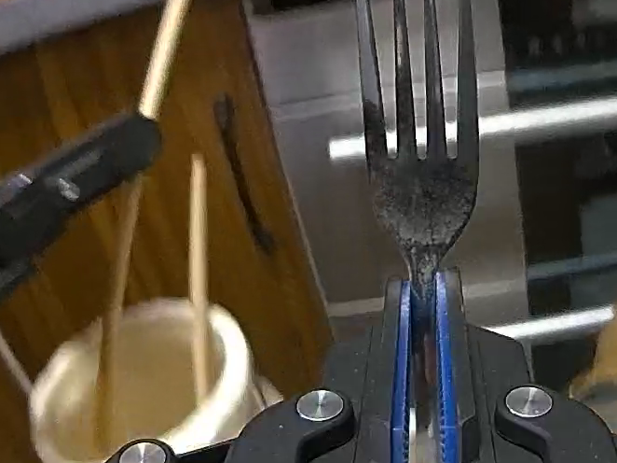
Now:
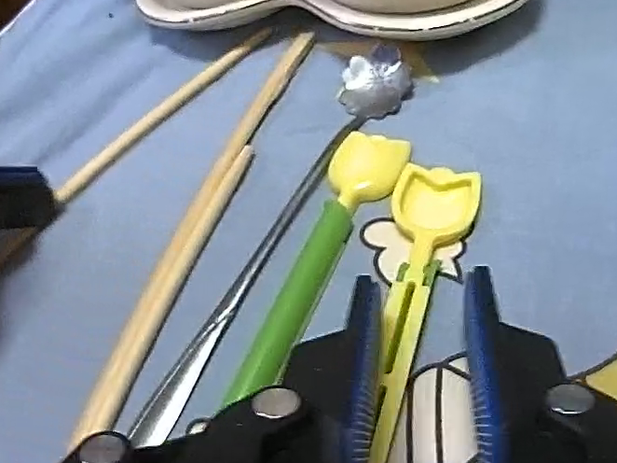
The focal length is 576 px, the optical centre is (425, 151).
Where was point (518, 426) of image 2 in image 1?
on the gripper
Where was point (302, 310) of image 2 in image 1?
out of view
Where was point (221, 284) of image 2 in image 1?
out of view
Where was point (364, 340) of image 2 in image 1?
on the gripper
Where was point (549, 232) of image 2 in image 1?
out of view
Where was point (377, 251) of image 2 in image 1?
out of view
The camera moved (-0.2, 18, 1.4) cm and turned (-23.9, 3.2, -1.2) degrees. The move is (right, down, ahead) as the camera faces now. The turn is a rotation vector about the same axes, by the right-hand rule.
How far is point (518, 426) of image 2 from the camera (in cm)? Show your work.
Same point in image 1: it moves with the camera, so can't triangulate
Depth ≈ 7.5 cm
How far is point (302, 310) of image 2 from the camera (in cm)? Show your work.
Same point in image 1: out of view, so can't triangulate
Depth ≈ 14.6 cm
